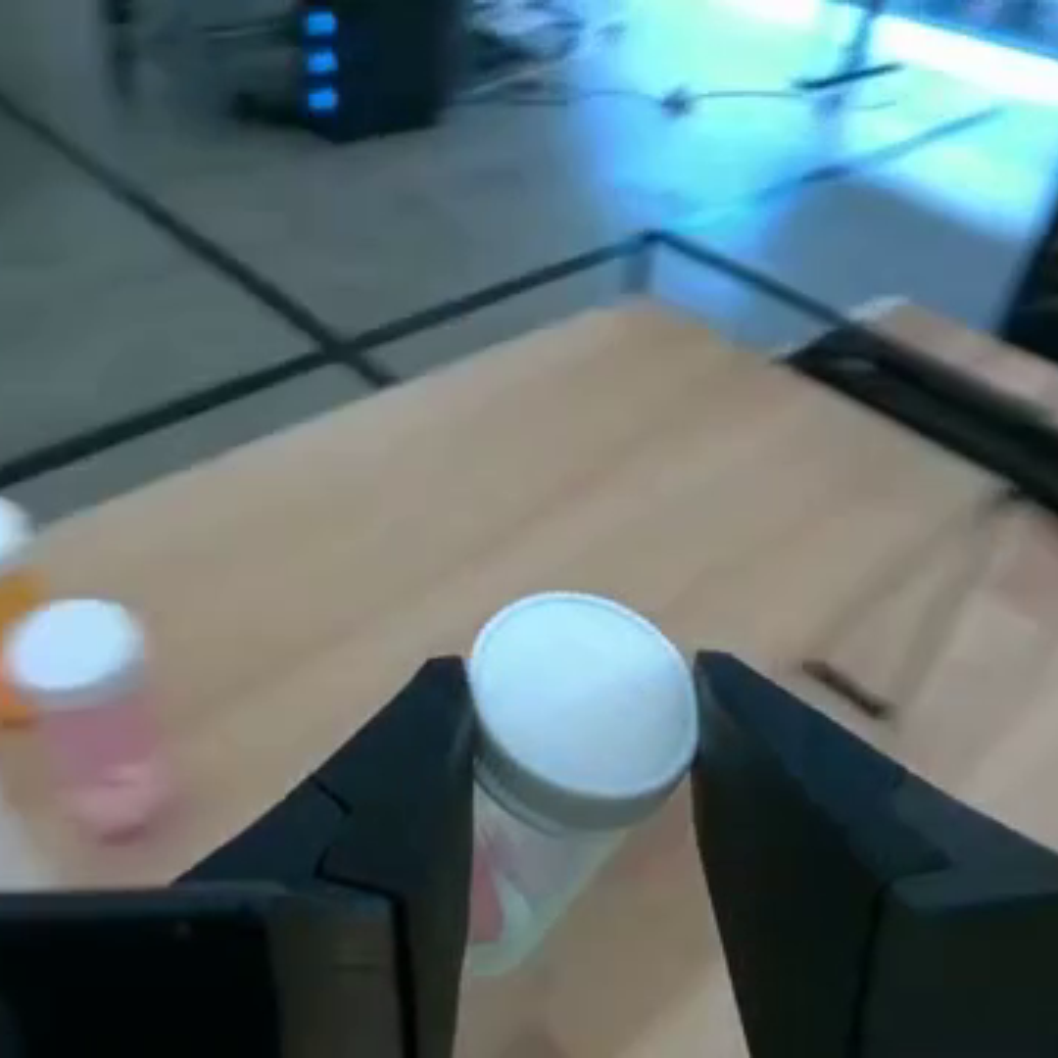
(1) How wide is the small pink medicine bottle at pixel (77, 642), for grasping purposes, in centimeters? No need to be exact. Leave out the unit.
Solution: 3
